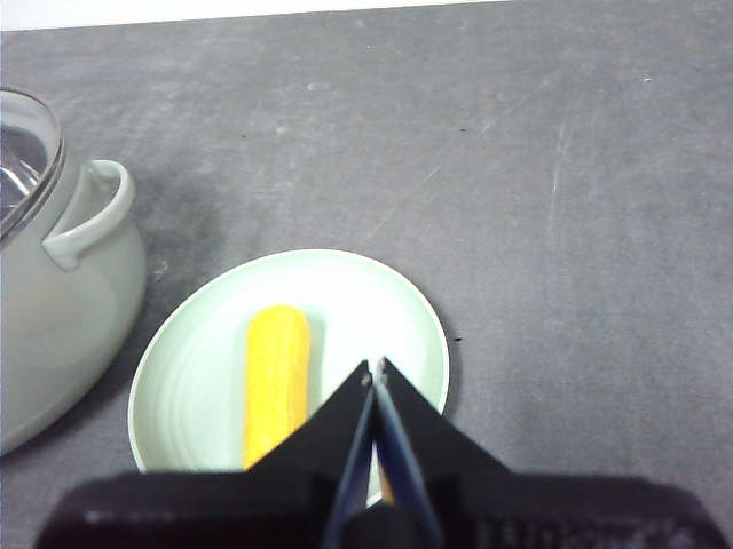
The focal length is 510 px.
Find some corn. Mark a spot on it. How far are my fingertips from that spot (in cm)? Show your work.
Where the fingertips would meet: at (375, 372), depth ≈ 13.4 cm
Corn: at (278, 383), depth ≈ 30.3 cm
Forward = object depth − fingertip depth = 30.3 − 13.4 = 16.9 cm
Right of the fingertips ≈ -5.7 cm
Down from the fingertips ≈ 3.9 cm
Total distance = √(forward² + right² + down²) = √(16.9² + (-5.7)² + 3.9²) = 18.3 cm
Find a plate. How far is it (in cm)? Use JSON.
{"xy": [194, 388], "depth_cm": 34.7}
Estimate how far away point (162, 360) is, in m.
0.347
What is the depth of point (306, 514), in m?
0.054
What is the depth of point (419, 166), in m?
0.484
